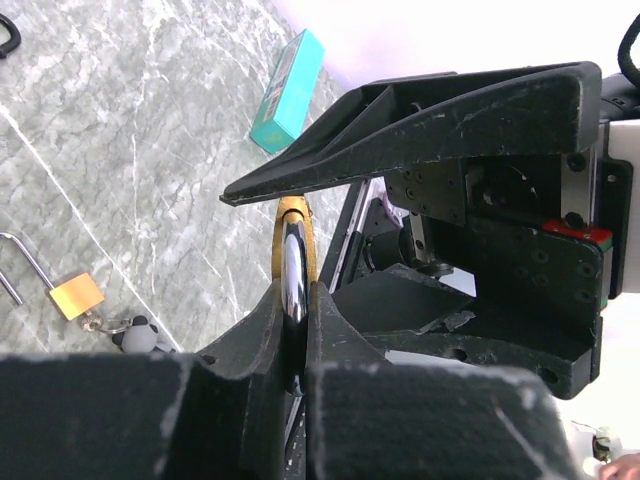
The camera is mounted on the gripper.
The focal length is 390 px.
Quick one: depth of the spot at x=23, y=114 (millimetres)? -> 306 millimetres
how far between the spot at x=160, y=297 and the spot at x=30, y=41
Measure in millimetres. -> 240 millimetres
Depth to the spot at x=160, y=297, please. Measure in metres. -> 0.350 metres
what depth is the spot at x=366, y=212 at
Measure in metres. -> 0.605 metres
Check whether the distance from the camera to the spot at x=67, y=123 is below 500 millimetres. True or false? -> True
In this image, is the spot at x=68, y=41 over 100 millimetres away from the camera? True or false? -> True
